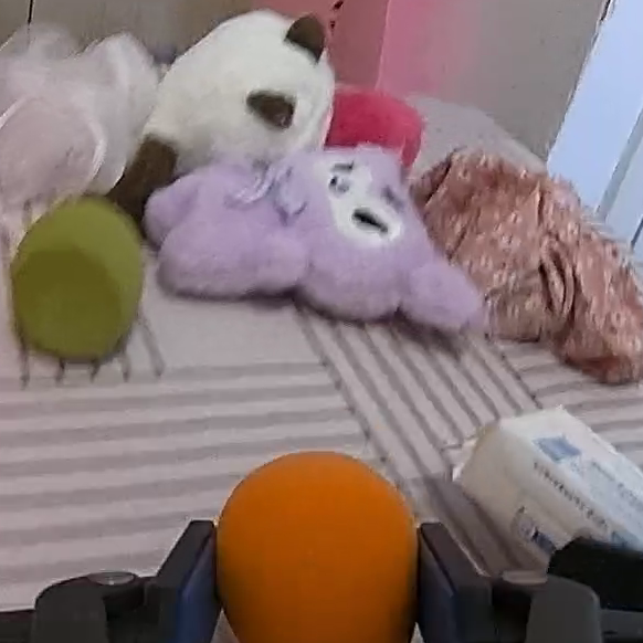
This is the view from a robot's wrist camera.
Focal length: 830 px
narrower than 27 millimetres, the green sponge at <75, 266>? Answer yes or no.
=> no
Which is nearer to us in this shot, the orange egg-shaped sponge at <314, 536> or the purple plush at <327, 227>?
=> Should be the orange egg-shaped sponge.
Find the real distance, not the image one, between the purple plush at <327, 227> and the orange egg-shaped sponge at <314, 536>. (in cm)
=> My estimate is 15.9 centimetres.
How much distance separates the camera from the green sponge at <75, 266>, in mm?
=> That's 222 millimetres.
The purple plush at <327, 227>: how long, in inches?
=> I'd guess 3.9 inches.
